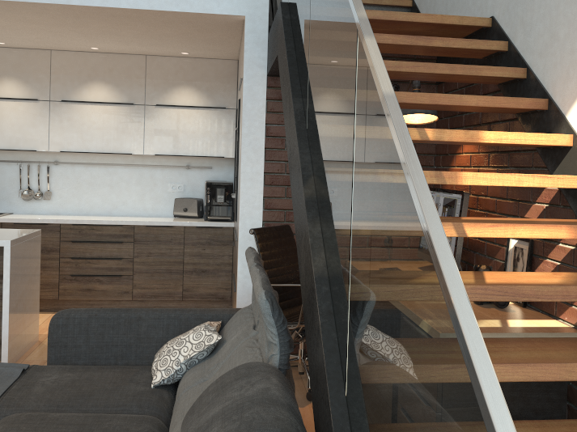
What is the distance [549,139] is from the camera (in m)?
2.97

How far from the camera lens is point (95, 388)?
3169 mm

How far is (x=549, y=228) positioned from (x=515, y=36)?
4.99ft

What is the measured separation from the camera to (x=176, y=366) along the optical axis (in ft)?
10.7

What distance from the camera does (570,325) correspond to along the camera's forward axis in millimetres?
3032

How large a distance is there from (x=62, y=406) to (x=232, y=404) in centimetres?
128

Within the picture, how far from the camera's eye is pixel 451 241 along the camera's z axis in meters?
4.06

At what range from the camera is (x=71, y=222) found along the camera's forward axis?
6.59 meters

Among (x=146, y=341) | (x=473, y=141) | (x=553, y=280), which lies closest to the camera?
(x=553, y=280)

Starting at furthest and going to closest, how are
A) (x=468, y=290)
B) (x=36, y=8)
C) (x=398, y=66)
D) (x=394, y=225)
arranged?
1. (x=36, y=8)
2. (x=398, y=66)
3. (x=468, y=290)
4. (x=394, y=225)

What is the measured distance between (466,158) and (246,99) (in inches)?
60.6

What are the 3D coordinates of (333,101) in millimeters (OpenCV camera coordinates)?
(134, -345, 2146)

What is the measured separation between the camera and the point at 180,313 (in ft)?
11.9

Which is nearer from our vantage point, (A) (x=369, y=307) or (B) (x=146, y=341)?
(A) (x=369, y=307)

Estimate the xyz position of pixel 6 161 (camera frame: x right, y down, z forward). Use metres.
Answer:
(-2.69, -0.53, 7.03)

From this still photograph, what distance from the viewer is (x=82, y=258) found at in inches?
261

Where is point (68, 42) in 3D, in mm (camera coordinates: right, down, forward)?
(-1902, -1505, 6274)

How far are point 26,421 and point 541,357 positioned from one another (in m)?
1.87

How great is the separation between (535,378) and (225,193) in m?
5.04

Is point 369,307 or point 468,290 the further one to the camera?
point 468,290

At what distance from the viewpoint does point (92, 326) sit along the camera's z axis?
11.8 ft

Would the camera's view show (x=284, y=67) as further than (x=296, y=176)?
Yes

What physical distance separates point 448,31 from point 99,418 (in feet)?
9.16
